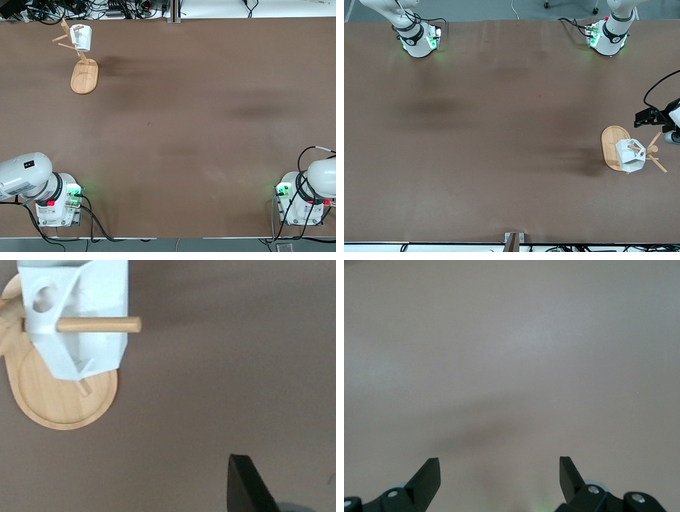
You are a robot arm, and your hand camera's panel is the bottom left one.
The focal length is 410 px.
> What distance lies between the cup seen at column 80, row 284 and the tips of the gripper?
About 13.2 cm.
